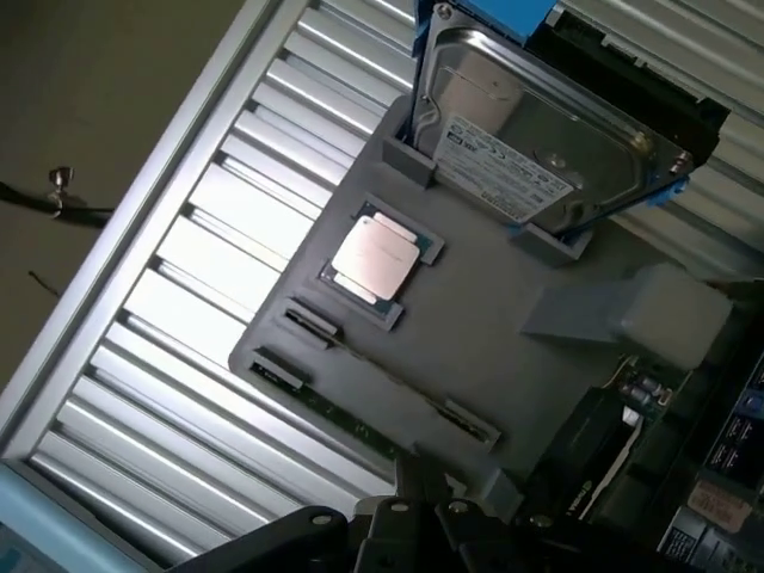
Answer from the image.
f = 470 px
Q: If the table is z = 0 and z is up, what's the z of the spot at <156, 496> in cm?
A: 0.0
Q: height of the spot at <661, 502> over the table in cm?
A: 1.5
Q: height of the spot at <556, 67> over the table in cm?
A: 15.6
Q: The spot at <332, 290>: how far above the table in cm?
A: 2.0
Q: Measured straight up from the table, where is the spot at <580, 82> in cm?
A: 15.6
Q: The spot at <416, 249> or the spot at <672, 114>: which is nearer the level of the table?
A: spot at <416, 249>
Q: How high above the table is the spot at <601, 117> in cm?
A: 15.2
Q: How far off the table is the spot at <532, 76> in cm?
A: 15.3
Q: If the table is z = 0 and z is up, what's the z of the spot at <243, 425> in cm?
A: 0.0
